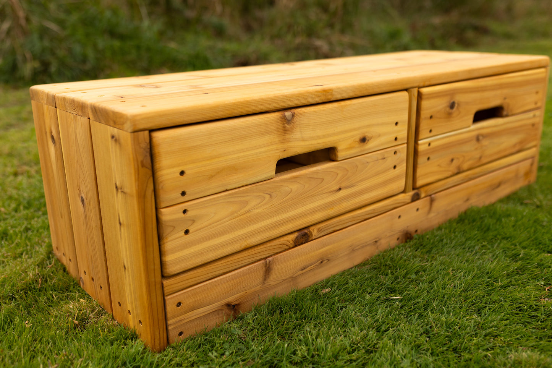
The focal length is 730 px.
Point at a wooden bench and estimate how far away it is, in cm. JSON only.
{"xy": [274, 174], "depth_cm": 153.8}
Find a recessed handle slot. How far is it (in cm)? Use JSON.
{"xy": [303, 159], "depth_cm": 175.6}
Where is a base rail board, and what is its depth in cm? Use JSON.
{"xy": [331, 252], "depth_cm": 172.3}
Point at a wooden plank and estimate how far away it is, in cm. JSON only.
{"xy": [277, 94], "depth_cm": 149.8}
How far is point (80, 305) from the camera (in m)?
1.61
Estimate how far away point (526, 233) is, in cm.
192.6
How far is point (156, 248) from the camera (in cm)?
140.0
